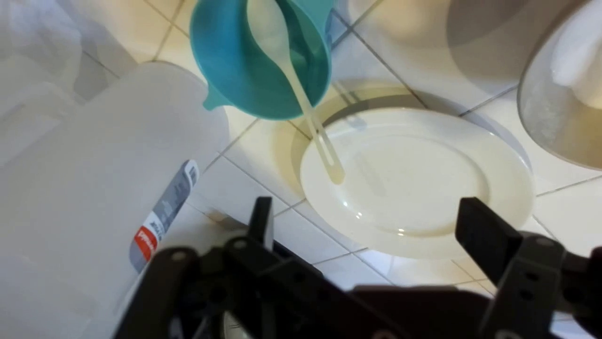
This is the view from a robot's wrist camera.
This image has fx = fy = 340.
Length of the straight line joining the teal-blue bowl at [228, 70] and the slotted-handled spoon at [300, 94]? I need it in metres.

about 0.063 meters

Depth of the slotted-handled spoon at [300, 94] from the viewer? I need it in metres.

about 0.240 meters

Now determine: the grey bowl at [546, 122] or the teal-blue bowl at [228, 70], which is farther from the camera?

the teal-blue bowl

